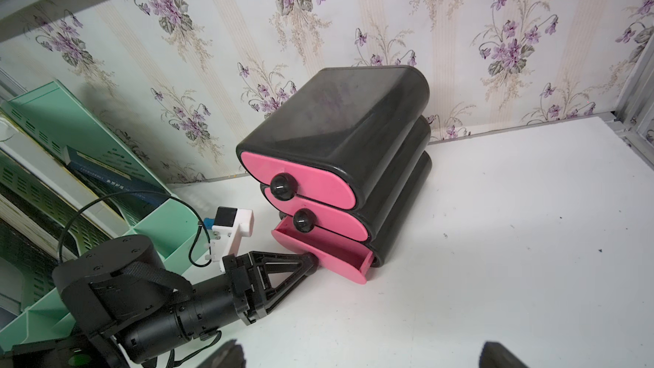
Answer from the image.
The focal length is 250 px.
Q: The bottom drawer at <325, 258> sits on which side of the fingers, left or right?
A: Left, as far as I can tell.
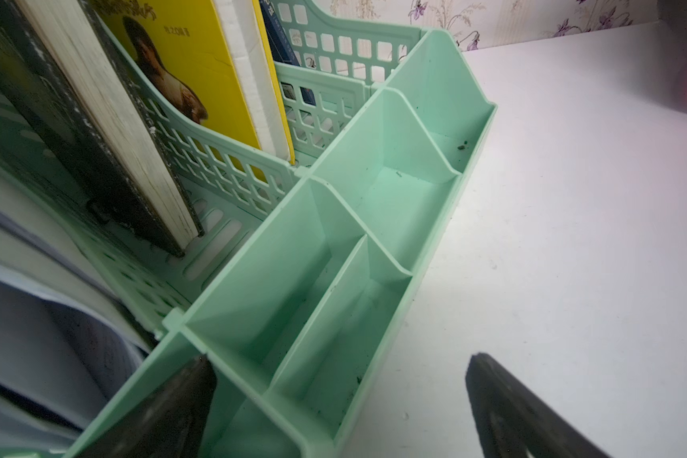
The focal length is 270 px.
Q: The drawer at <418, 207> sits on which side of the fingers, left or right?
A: Right, as far as I can tell.
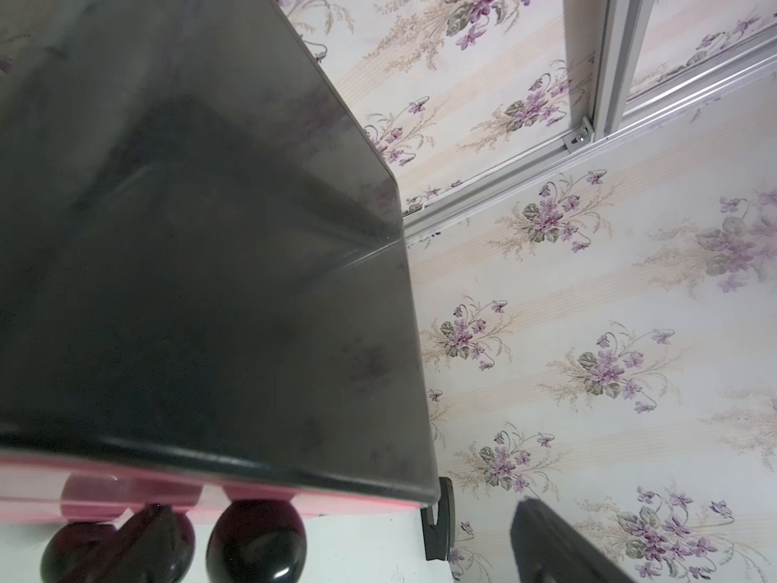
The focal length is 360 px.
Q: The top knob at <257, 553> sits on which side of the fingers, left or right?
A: Left, as far as I can tell.
